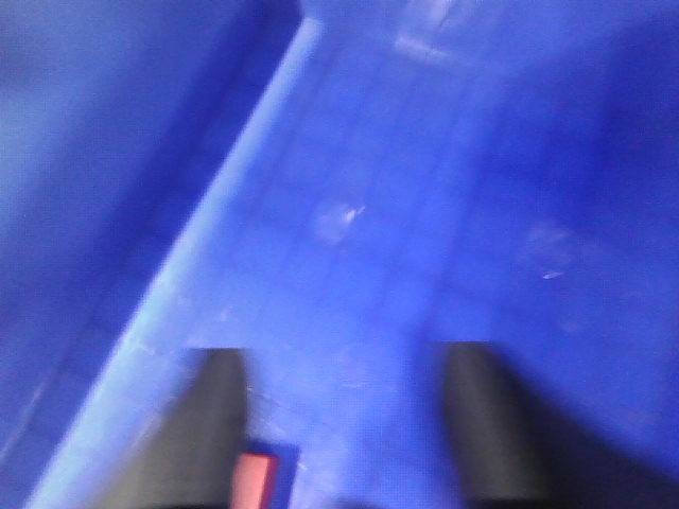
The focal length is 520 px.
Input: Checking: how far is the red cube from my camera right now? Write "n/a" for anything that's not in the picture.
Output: 25.8 centimeters.
